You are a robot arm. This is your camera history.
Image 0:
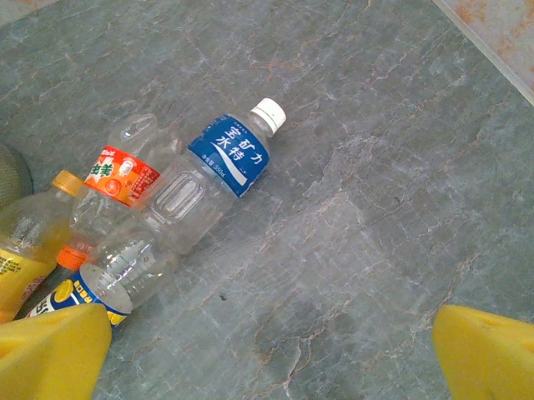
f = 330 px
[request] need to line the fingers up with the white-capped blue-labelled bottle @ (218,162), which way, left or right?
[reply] left
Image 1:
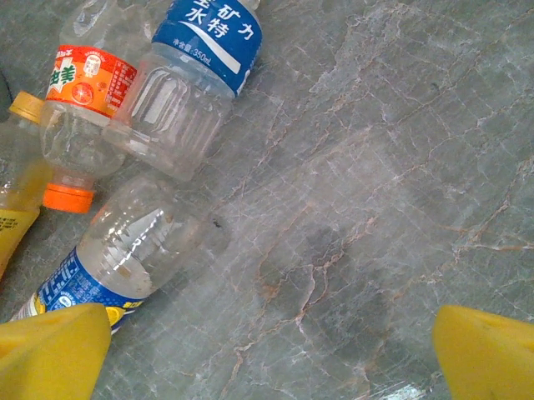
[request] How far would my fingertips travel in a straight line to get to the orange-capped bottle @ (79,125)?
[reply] 19.7cm
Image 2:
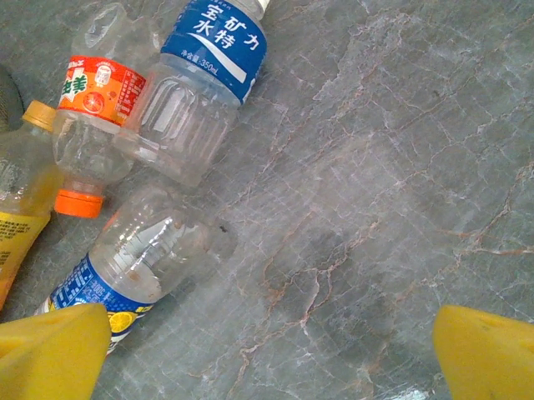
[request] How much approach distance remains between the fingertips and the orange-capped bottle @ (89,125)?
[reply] 15.3cm
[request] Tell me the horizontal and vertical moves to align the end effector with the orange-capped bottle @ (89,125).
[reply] left: 12.5cm; up: 2.0cm
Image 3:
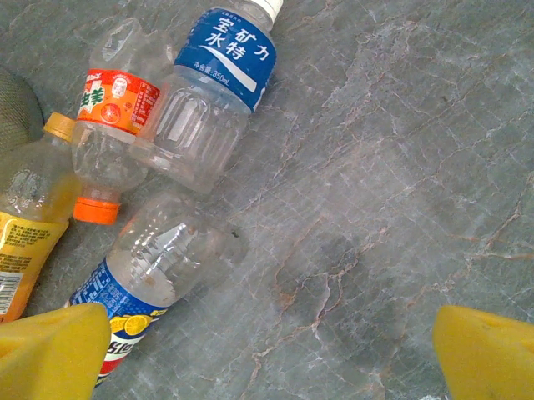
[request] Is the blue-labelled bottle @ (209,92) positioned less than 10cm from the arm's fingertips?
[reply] no
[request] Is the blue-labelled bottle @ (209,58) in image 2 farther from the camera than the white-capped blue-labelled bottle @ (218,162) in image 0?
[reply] no
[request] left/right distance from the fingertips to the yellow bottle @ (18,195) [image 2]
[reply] left: 18.4cm
